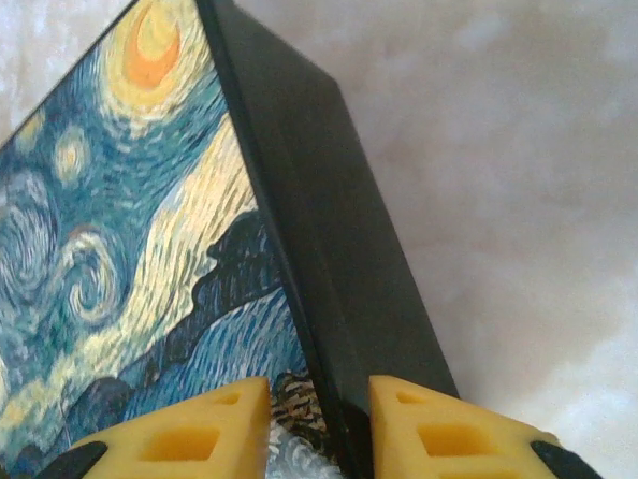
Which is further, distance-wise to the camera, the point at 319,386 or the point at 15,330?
the point at 15,330

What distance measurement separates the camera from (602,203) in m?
0.138

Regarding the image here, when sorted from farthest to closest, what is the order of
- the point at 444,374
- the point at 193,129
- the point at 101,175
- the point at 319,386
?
the point at 444,374 → the point at 101,175 → the point at 193,129 → the point at 319,386

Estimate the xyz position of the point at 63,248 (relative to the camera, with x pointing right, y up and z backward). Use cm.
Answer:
(-8.6, -0.3, -14.1)

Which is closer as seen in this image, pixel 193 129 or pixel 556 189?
pixel 193 129

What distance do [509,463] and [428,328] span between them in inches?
3.94

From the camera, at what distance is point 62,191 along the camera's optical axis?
14.3 centimetres

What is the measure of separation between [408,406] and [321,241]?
47 millimetres

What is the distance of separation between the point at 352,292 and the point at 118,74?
9.7cm

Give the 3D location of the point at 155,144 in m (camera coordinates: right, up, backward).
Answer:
(-0.046, 0.027, -0.118)

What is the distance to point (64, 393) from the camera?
0.450ft

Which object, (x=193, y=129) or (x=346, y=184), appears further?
(x=346, y=184)

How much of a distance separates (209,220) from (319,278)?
0.031 m

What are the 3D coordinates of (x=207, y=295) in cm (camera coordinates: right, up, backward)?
(-2.8, -1.4, -10.5)

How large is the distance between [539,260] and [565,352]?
0.032m

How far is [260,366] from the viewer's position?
0.095 metres

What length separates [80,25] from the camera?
11.92 inches

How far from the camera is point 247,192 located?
100 millimetres

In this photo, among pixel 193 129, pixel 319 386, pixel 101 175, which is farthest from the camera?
pixel 101 175

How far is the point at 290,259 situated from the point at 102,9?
0.964 feet

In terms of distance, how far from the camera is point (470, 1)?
16.1cm

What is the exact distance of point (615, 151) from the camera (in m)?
0.136

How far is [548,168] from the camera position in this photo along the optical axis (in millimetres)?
146
